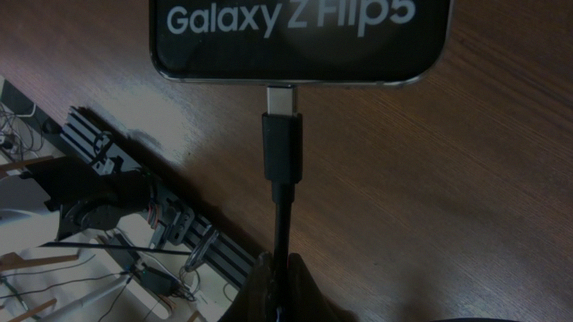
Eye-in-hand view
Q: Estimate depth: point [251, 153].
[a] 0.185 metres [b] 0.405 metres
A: b
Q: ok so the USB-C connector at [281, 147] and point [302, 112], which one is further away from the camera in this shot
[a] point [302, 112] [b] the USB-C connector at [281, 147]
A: a
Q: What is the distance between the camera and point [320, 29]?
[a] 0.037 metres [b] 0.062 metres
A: b
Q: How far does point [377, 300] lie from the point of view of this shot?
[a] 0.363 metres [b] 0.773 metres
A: a
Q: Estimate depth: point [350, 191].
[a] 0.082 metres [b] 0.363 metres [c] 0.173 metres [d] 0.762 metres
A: b
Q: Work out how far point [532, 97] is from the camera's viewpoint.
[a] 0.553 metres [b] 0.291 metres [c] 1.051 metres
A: b
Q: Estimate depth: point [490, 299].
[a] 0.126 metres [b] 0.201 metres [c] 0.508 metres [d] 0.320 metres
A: d
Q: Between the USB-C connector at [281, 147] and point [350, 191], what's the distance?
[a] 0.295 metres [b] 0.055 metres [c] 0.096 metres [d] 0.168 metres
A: a
